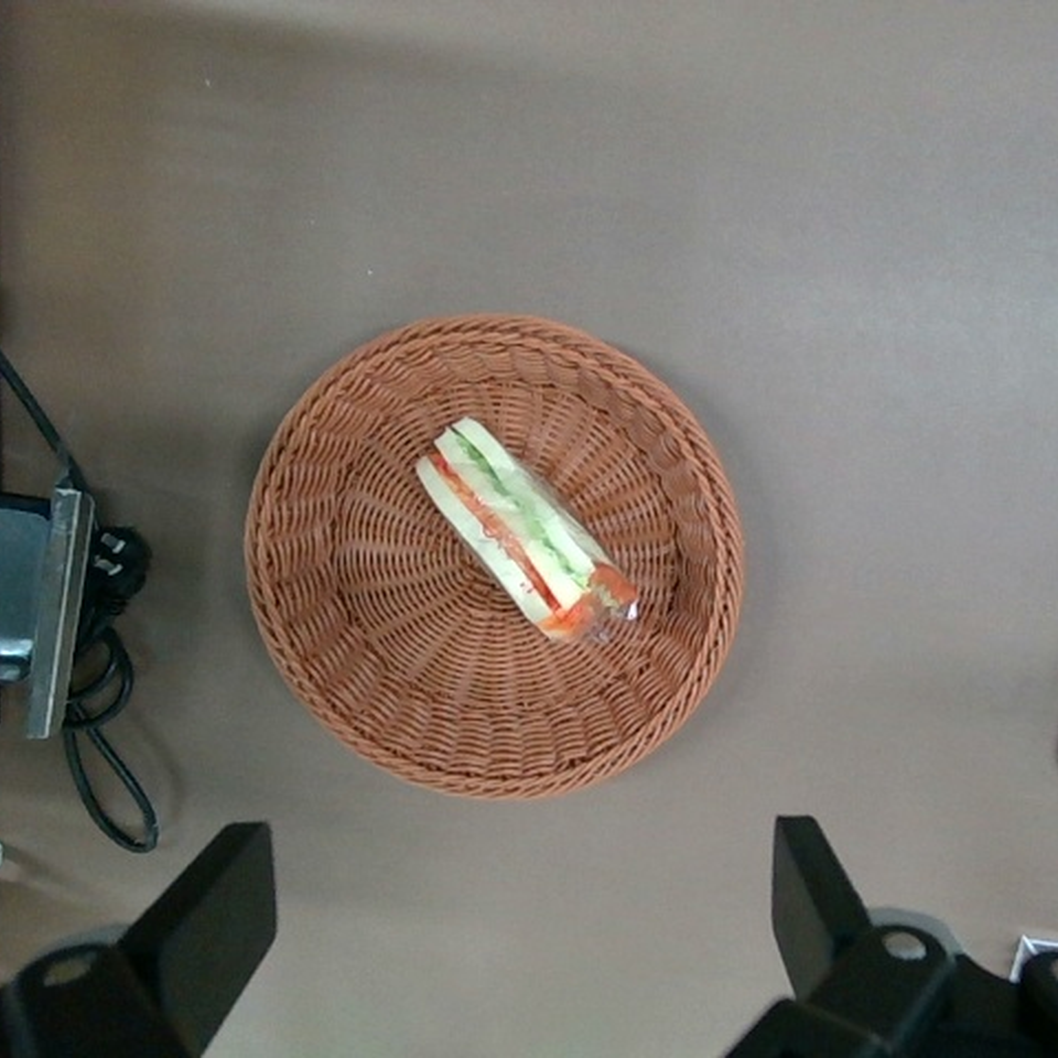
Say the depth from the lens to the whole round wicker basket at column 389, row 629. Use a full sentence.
The range from the camera to the whole round wicker basket at column 389, row 629 is 54.6 cm.
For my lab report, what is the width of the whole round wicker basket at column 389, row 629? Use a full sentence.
The physical width of the whole round wicker basket at column 389, row 629 comes out to 28.8 cm.
